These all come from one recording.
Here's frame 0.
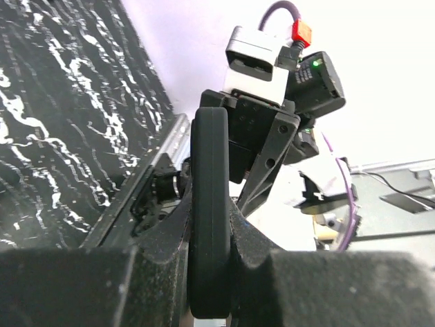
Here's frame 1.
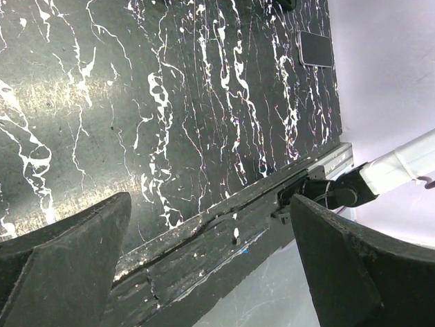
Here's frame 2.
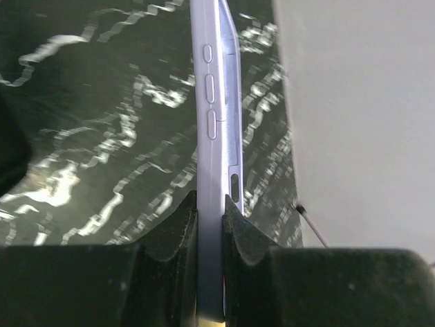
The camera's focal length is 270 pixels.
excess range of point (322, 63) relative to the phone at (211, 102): 13.9 inches
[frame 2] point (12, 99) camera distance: 7.3 inches
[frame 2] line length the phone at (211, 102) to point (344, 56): 16.3 inches
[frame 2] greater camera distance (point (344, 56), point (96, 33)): Point (344, 56)
